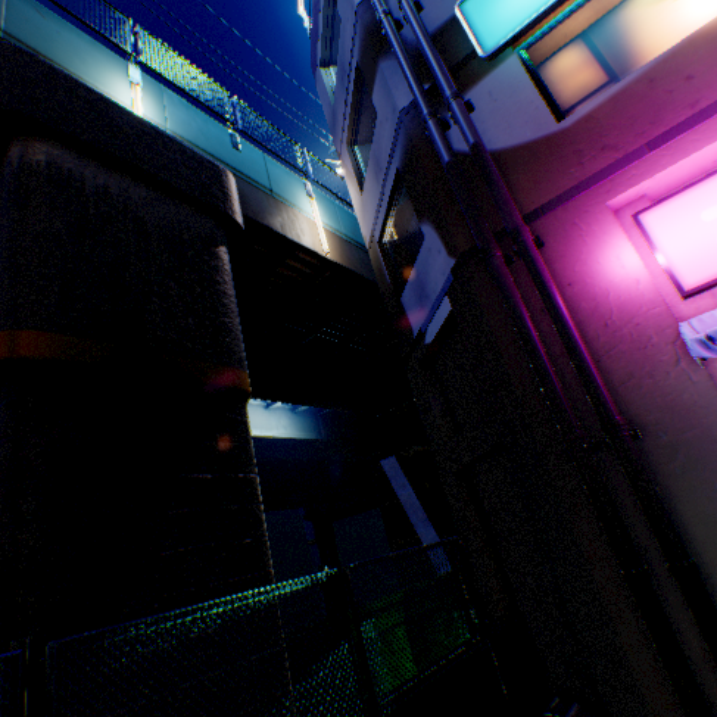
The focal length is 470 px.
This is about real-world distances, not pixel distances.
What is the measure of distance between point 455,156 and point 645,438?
4593 mm

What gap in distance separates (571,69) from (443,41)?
2.06 meters

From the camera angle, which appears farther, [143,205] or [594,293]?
[143,205]

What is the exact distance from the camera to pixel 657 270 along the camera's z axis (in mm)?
5588

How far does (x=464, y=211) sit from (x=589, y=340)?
2.33 metres

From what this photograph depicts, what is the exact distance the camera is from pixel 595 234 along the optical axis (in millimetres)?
5767

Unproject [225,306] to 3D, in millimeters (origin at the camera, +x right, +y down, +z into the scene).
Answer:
(-2037, -804, 7039)

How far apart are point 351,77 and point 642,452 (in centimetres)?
922

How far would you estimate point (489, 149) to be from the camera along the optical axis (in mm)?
6785

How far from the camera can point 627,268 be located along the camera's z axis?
18.1ft

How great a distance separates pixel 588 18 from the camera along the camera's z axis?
6805 millimetres

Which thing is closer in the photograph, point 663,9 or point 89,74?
point 663,9

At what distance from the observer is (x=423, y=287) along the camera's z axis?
830 cm

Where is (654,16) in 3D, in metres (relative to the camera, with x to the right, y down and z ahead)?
(3.91, -4.56, 6.39)

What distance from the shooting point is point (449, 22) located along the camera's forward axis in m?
7.58

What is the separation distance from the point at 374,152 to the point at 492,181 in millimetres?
4005

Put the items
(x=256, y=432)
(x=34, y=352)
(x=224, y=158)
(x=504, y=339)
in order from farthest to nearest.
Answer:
(x=256, y=432) > (x=224, y=158) > (x=504, y=339) > (x=34, y=352)

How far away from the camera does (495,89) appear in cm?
689

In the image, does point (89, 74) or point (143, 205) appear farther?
point (89, 74)

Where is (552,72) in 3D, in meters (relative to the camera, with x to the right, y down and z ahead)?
(2.87, -4.27, 7.09)

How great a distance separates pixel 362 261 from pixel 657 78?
878 cm

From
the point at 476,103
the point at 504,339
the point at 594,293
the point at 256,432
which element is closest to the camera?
the point at 594,293

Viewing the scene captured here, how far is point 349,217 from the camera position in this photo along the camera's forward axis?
14278 millimetres
